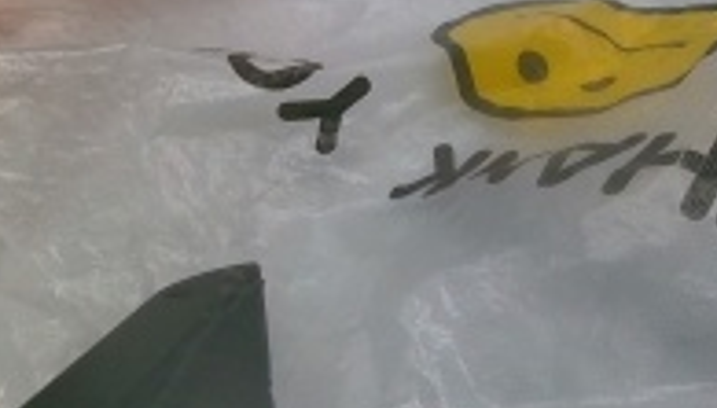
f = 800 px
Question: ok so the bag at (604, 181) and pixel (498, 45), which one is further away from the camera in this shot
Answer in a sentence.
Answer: Depth comparison of the bag at (604, 181) and pixel (498, 45): the farther is pixel (498, 45).

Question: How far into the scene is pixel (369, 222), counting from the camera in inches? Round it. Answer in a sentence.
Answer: The range from the camera to pixel (369, 222) is 9 inches.

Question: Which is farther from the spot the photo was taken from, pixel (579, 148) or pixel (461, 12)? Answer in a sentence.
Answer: Seen from the camera, of pixel (579, 148) and pixel (461, 12) the further one is pixel (461, 12).

